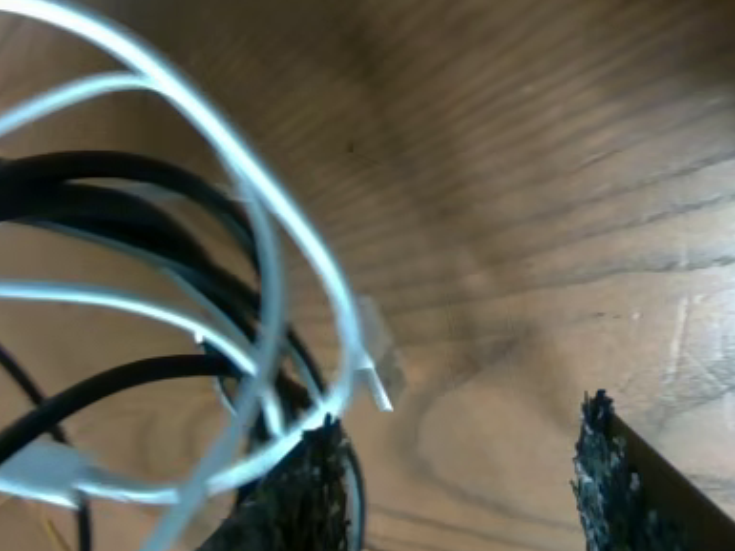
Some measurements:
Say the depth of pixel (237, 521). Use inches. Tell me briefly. Pixel (237, 521) sits 2.8 inches from the camera.
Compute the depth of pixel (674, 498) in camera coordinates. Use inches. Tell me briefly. The depth of pixel (674, 498) is 2.5 inches.
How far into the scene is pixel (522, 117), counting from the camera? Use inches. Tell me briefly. Pixel (522, 117) has a depth from the camera of 5.7 inches.
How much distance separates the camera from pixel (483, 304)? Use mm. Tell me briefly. The depth of pixel (483, 304) is 179 millimeters.
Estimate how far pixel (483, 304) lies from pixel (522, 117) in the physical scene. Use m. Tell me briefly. From pixel (522, 117) to pixel (483, 304) it is 0.058 meters.
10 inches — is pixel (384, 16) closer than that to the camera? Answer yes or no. yes
